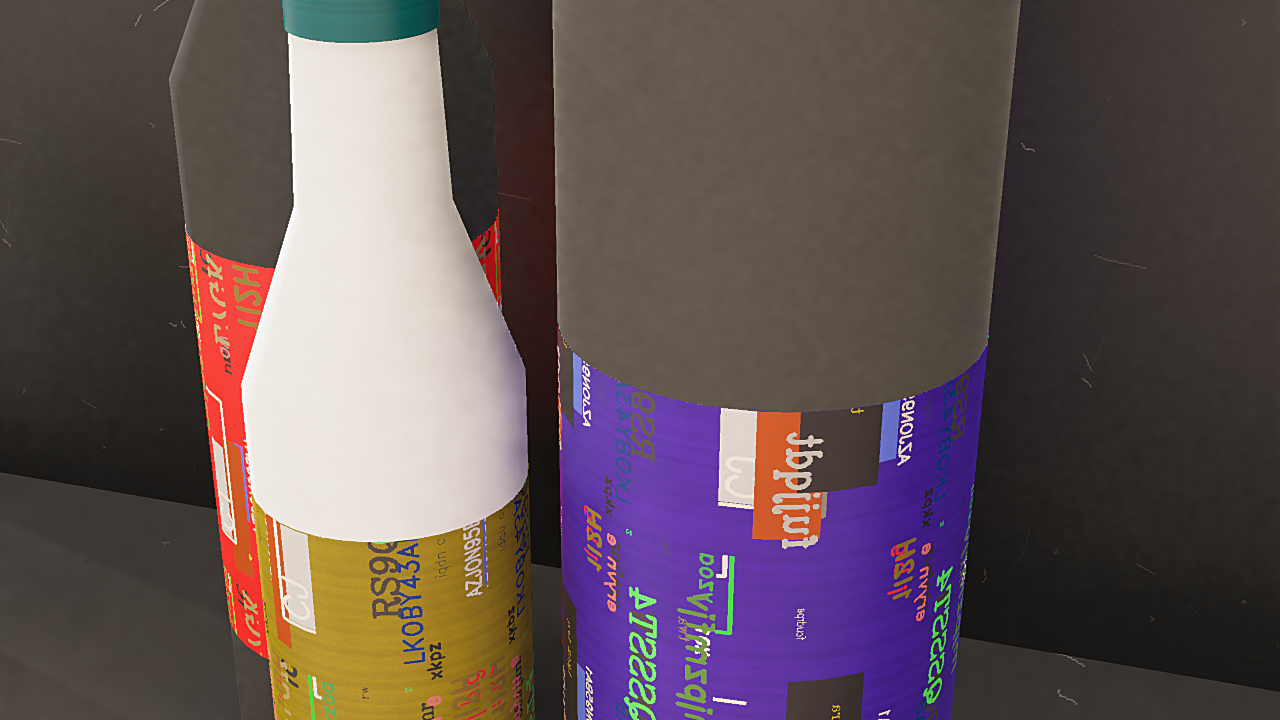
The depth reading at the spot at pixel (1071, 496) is 493 mm.
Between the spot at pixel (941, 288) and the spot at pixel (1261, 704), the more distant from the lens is the spot at pixel (1261, 704).
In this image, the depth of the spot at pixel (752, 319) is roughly 307 mm.
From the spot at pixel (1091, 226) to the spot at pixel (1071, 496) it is 82 mm.
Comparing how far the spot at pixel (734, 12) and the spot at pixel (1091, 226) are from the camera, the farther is the spot at pixel (1091, 226).
